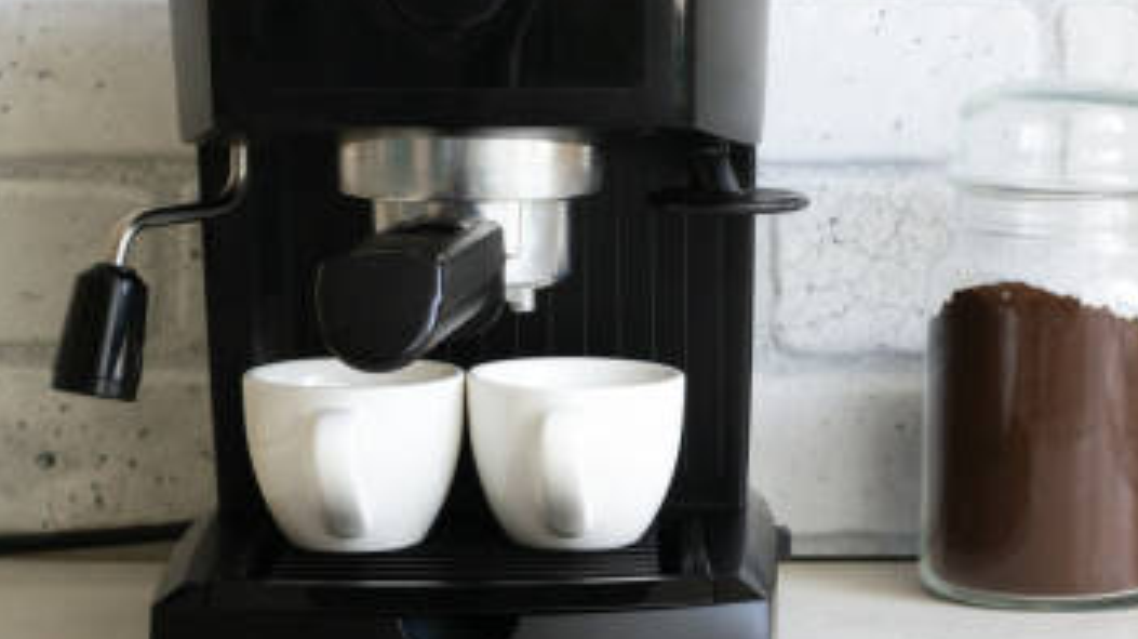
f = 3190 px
Question: What is the distance between the drip tray @ (465, 566) and the glass jar @ (1061, 358), measured point to point? In inches, please. Return JSON.
Answer: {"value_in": 8.7}

Question: From where this photo was taken, how far away is the glass jar @ (1061, 358)? In inches, please. Return JSON.
Answer: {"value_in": 42.4}

Question: How far are the point at (510, 455) and the point at (1116, 157) from each other? In inches, please. Return JSON.
Answer: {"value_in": 10.3}

Question: For this image, is the drip tray less than 50 in away from the camera? Return JSON.
Answer: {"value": true}

Question: Estimate the camera's range to the point at (672, 254). In inches, please. Return JSON.
Answer: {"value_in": 41.7}

Question: What's the camera depth reading for the point at (1116, 157)? In inches, please. Return JSON.
Answer: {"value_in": 44.4}

Question: Depth estimate for the point at (1087, 345), please. In inches, please. Return JSON.
Answer: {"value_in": 42.3}

